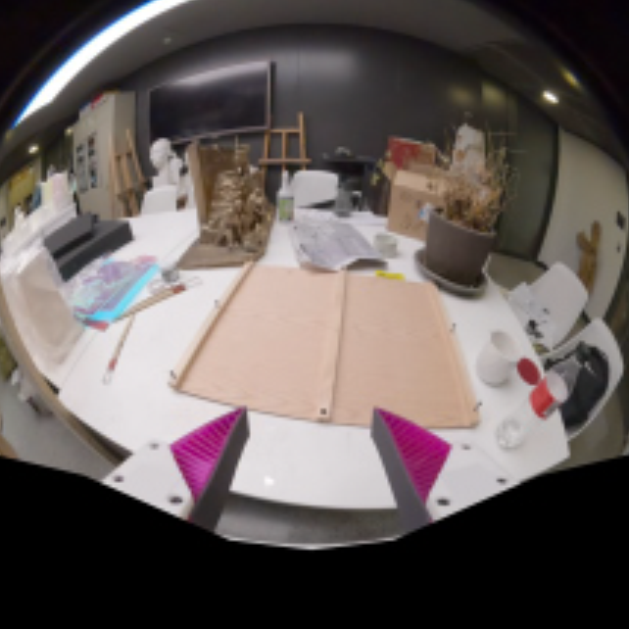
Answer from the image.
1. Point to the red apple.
Not in view
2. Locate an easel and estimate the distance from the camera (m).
(277, 151), 2.253 meters
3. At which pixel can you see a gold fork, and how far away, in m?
Not in view
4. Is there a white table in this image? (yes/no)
Yes
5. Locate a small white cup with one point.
(498, 357)
